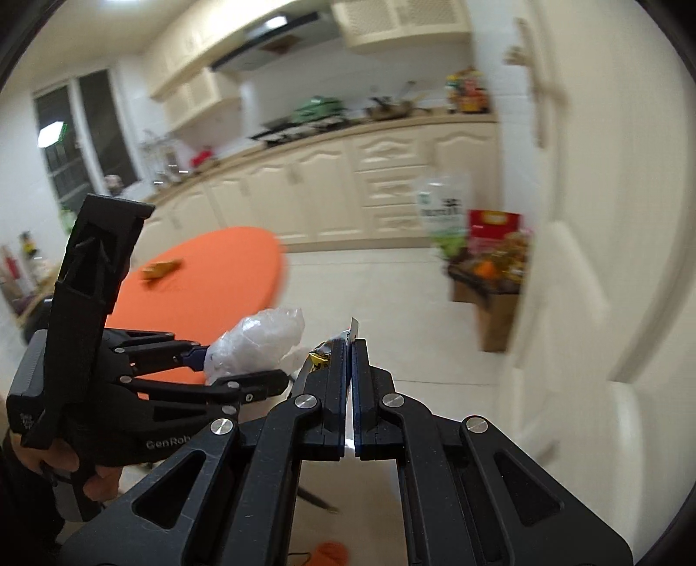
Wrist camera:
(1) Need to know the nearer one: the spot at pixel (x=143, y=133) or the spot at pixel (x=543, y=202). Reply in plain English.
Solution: The spot at pixel (x=543, y=202).
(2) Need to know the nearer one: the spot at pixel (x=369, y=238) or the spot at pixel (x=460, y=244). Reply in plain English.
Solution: The spot at pixel (x=460, y=244).
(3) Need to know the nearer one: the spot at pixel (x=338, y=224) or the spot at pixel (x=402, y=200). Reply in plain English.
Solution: The spot at pixel (x=402, y=200).
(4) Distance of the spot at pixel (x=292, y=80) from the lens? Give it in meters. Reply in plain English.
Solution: Its depth is about 1.78 metres.
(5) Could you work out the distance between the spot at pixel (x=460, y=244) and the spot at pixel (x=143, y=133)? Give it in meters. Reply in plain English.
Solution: Close to 3.05 metres.
